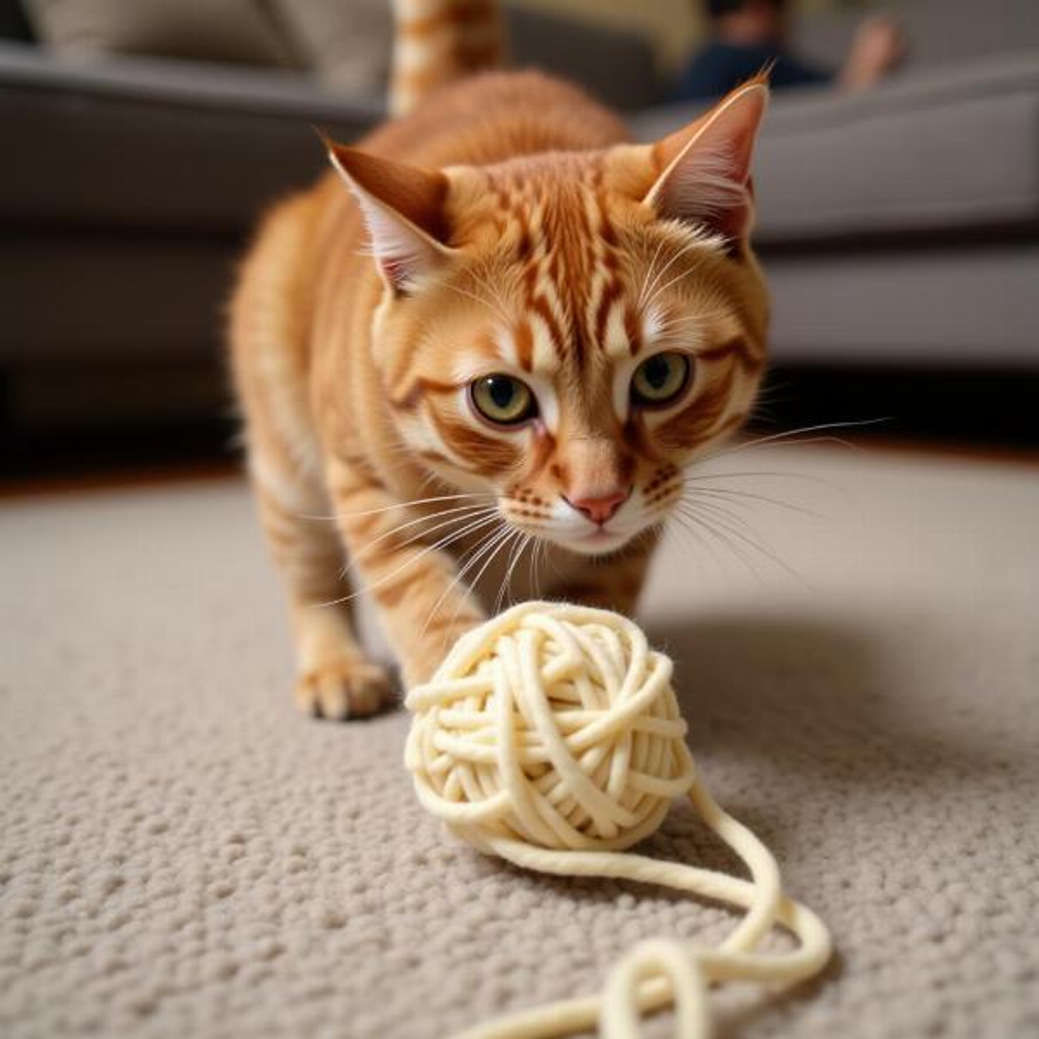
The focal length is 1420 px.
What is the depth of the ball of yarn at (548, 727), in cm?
32.9
